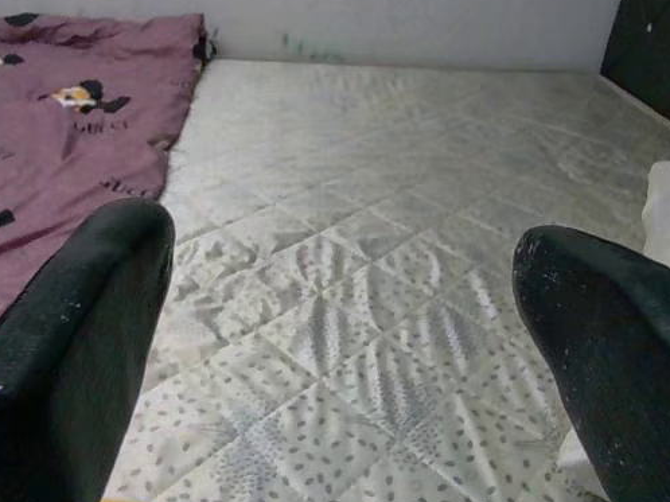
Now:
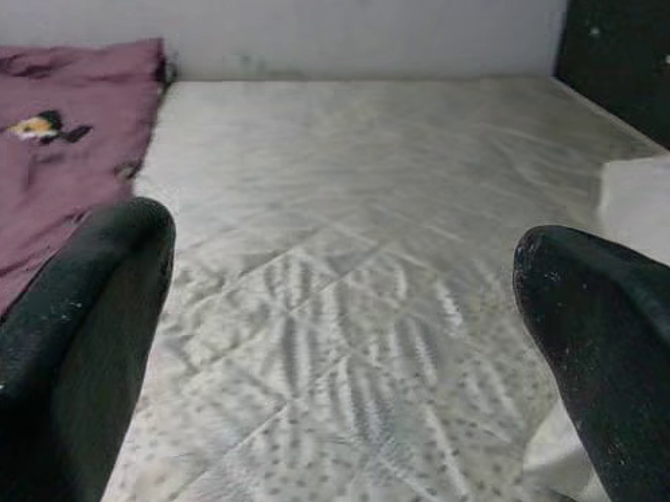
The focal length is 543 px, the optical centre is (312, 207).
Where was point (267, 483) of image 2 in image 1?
[291, 458]
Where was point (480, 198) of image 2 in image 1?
[519, 192]
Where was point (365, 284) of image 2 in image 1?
[397, 270]
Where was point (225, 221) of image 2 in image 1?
[259, 198]
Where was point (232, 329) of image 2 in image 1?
[262, 304]
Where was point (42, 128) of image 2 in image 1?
[82, 97]
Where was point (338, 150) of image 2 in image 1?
[375, 135]
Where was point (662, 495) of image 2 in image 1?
on the gripper
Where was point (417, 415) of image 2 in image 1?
[446, 403]
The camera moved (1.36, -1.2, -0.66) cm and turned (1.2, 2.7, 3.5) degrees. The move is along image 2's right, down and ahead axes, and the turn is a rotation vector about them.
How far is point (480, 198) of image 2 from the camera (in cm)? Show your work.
Match in image 1: (519, 192)
Lens distortion: small
With the camera's turn undone = (519, 192) rotated by (-1.2, -2.7, -3.5) degrees = (489, 192)
Parallax in x = 489 - 480 = 9 px, too small to triangulate
Estimated depth ≈ 92.2 cm
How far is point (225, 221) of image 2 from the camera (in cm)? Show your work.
Match in image 1: (259, 198)
Lens distortion: small
With the camera's turn undone = (259, 198) rotated by (-1.2, -2.7, -3.5) degrees = (233, 213)
Parallax in x = 233 - 225 = 8 px, too small to triangulate
Estimated depth ≈ 84.4 cm
